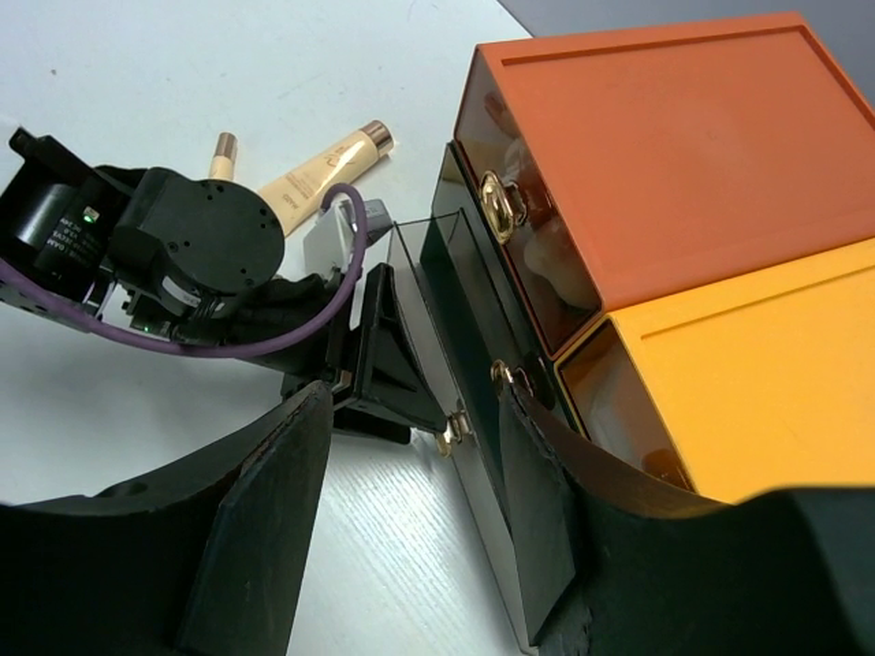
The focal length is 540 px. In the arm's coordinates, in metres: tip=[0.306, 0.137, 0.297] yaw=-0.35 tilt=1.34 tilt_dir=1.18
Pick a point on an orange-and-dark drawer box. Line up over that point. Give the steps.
Orange-and-dark drawer box: at (656, 151)
Where the gripper would land: (356, 520)
Offset right in the picture ≈ 0.130 m
Offset up in the picture ≈ 0.160 m
Picture right, in the arm's axes = (cos(yaw), sin(yaw)) = (cos(-0.35), sin(-0.35)) = (0.939, -0.343)
Picture up, in the arm's axes = (-sin(yaw), cos(yaw)) = (0.343, 0.939)
Move = offset right × picture right + offset up × picture up = 0.130 × (0.939, -0.343) + 0.160 × (0.343, 0.939) = (0.177, 0.106) m
Goal = tip + move = (0.306, 0.137) + (0.177, 0.106) = (0.483, 0.243) m
Length of the move = √(0.177² + 0.106²) = 0.206 m
Already lined up (within 0.02 m)? 0.206 ≥ 0.02, so no
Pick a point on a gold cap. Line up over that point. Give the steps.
Gold cap: at (378, 135)
Where the gripper would land: (356, 520)
Offset right in the picture ≈ -0.008 m (as if seen from straight overhead; perspective puts the point's pixel right of the landing spot)
Offset up in the picture ≈ 0.346 m
Picture right, in the arm's axes = (cos(yaw), sin(yaw)) = (cos(-0.35), sin(-0.35)) = (0.939, -0.343)
Picture up, in the arm's axes = (-sin(yaw), cos(yaw)) = (0.343, 0.939)
Move = offset right × picture right + offset up × picture up = -0.008 × (0.939, -0.343) + 0.346 × (0.343, 0.939) = (0.111, 0.328) m
Goal = tip + move = (0.306, 0.137) + (0.111, 0.328) = (0.417, 0.465) m
Length of the move = √(0.111² + 0.328²) = 0.346 m
Already lined up (within 0.02 m)? 0.346 ≥ 0.02, so no
